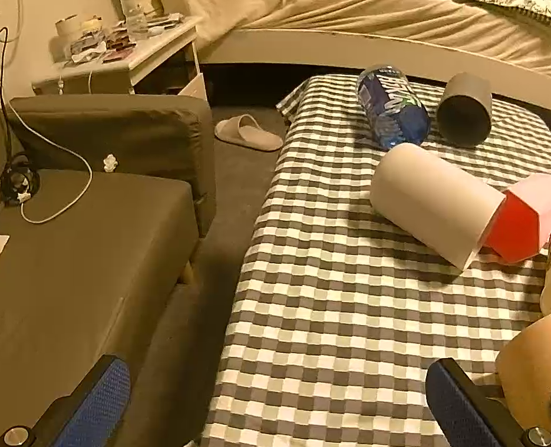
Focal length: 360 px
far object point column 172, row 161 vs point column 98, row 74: point column 98, row 74
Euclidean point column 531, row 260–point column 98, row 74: 99 centimeters
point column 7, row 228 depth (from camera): 63 centimeters
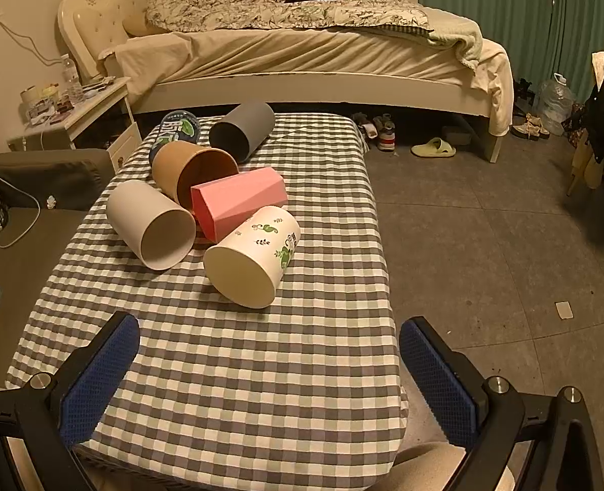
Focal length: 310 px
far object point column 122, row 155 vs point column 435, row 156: point column 435, row 156
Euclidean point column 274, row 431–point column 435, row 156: 148 centimeters
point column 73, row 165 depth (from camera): 63 centimeters
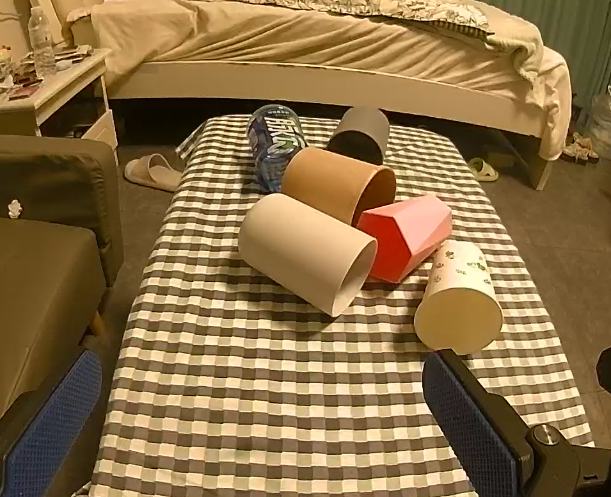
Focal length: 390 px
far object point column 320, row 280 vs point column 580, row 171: point column 580, row 171
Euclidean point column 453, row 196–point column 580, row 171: 194 centimeters
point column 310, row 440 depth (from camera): 24 centimeters
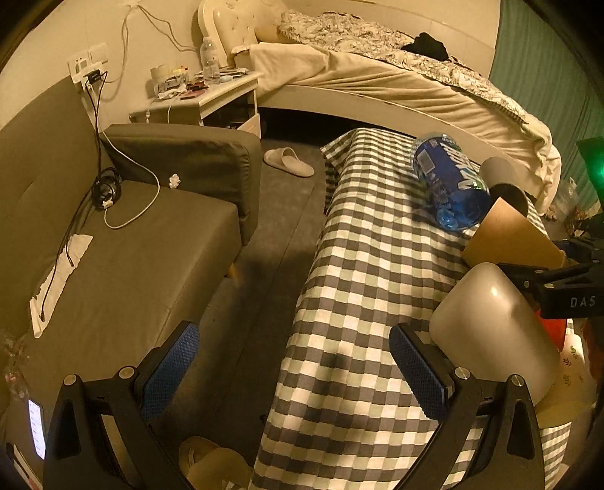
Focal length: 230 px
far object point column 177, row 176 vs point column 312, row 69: point column 312, row 69
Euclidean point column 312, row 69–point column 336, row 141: 81 centimeters
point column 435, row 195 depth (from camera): 19 centimeters
